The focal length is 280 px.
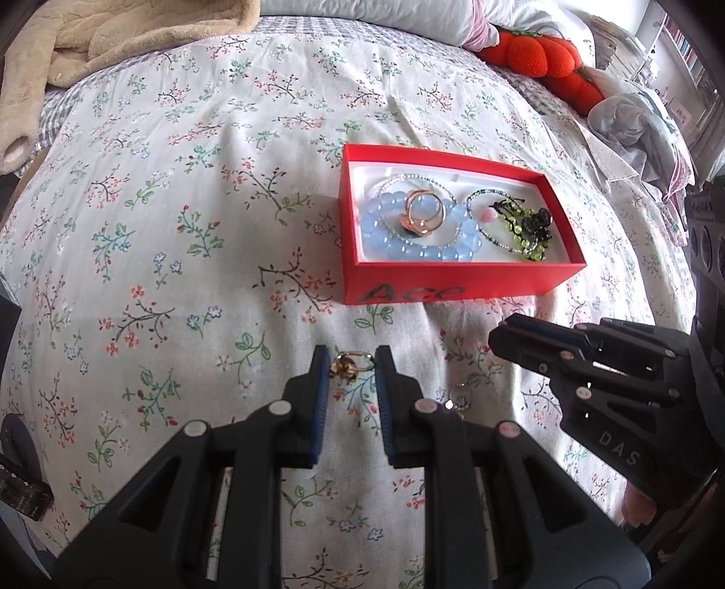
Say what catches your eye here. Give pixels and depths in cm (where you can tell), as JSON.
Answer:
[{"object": "floral sheet", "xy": [181, 226], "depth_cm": 17.7}, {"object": "gold ring", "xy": [353, 360]}]

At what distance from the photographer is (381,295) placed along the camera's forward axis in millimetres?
170

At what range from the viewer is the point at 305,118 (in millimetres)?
267

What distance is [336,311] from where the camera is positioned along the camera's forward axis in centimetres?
17.5

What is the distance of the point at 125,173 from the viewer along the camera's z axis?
185 millimetres

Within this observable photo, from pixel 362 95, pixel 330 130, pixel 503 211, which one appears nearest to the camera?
pixel 503 211

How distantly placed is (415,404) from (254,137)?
0.26m

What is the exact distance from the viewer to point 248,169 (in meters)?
0.20

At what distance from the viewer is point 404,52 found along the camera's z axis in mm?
313

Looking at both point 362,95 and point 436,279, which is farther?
point 362,95

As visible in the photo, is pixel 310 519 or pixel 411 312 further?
pixel 411 312

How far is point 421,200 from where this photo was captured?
0.17 metres

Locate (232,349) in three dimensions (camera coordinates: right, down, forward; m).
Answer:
(-0.070, 0.038, 0.152)

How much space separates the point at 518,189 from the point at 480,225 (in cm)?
6.8

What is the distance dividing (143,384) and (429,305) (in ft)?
0.65

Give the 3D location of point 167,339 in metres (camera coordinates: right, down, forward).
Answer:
(-0.113, 0.034, 0.144)

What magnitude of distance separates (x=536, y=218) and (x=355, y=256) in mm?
146

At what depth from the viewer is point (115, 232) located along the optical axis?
16.2 centimetres
